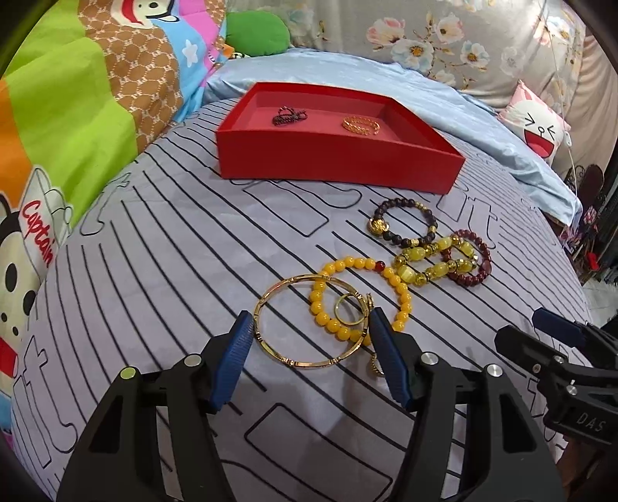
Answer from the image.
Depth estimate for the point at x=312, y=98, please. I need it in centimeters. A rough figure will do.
~34 cm.
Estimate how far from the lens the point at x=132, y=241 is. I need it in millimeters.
~148 mm.
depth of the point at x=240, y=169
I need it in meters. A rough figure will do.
~0.19 m.
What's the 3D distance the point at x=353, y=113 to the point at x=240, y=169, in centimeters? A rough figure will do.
~28 cm.
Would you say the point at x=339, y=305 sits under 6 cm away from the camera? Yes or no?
No.
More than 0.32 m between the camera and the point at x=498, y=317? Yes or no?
No.
